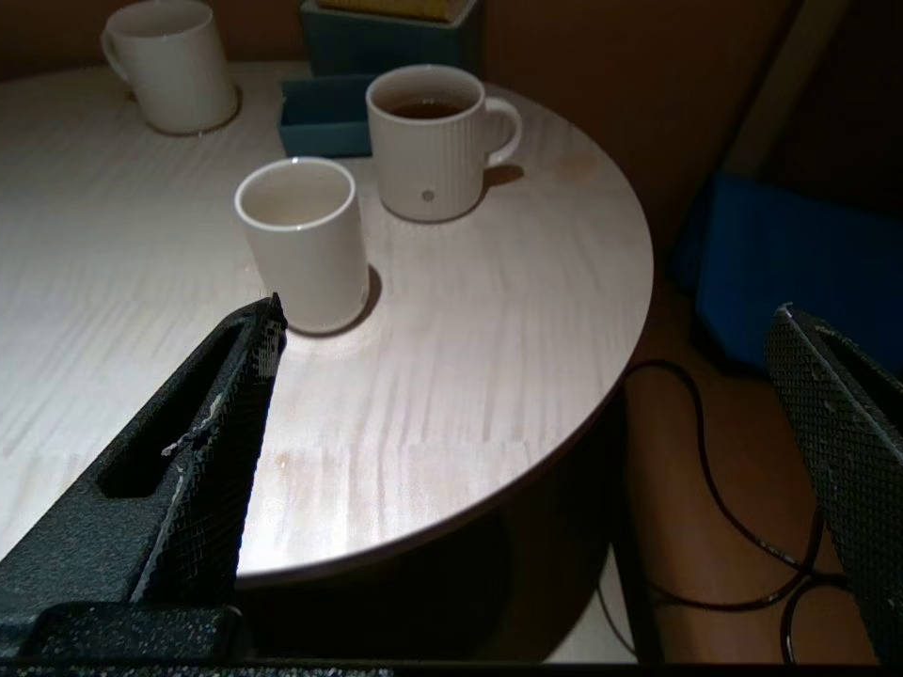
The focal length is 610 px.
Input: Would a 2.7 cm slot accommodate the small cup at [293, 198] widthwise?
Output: no
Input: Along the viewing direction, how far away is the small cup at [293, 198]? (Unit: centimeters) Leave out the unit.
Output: 40.1
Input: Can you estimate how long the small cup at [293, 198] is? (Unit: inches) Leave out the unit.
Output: 4.5
